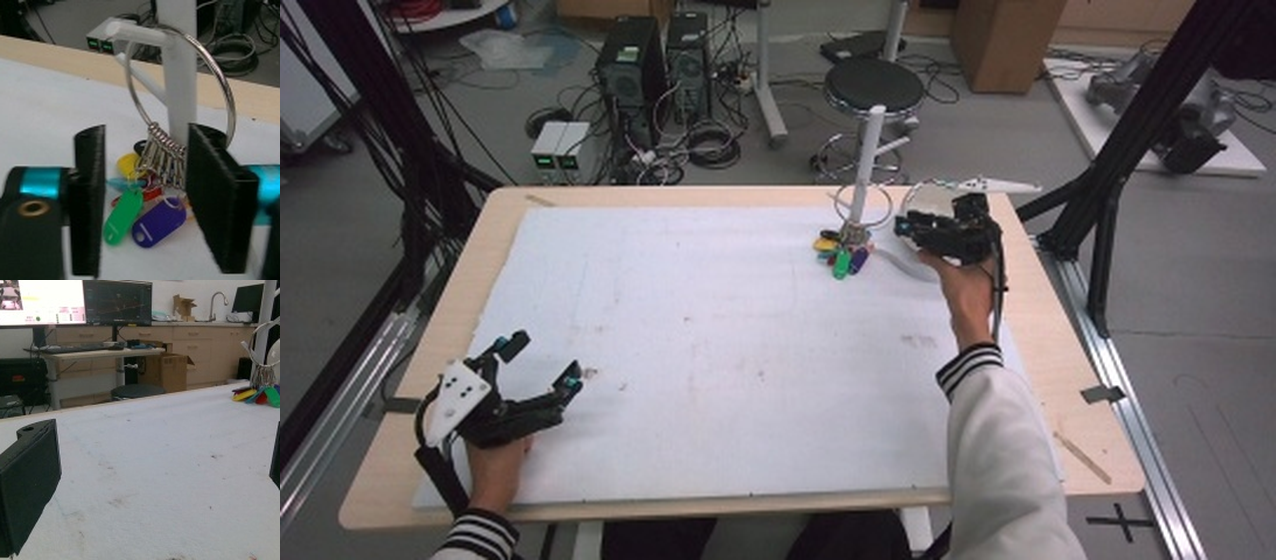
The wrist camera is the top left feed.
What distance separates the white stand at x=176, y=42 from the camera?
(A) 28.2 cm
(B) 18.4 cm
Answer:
B
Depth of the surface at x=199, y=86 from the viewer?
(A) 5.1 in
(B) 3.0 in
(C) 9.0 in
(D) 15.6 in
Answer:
D
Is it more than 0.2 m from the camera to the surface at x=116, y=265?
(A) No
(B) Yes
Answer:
B
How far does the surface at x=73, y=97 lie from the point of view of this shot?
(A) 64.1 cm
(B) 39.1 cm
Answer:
B
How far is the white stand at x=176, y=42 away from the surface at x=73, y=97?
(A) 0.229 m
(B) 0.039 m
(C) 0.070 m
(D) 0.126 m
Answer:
A
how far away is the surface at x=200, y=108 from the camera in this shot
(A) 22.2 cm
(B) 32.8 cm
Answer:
B
